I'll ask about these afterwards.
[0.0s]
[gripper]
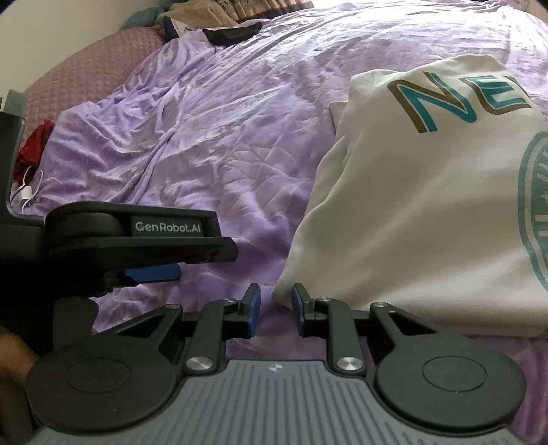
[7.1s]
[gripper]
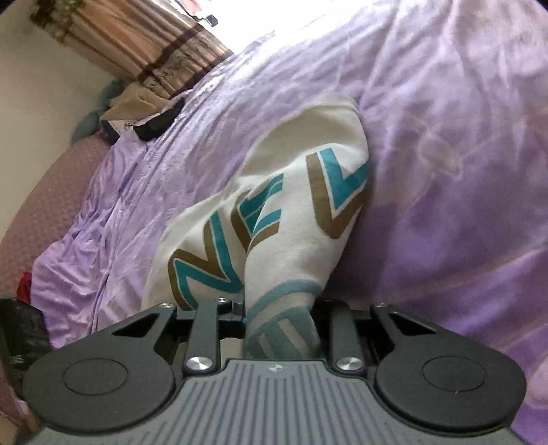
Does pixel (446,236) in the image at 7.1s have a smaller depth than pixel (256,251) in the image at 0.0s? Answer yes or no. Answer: yes
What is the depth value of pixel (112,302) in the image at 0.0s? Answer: approximately 27.7 centimeters
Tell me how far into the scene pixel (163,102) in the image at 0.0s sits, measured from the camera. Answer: approximately 60.2 centimeters
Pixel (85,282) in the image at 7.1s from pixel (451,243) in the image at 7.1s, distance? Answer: approximately 79.0 centimeters
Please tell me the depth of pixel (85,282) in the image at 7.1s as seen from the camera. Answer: approximately 55.7 centimeters
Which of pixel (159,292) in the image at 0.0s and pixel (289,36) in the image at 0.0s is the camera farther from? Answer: pixel (289,36) in the image at 0.0s
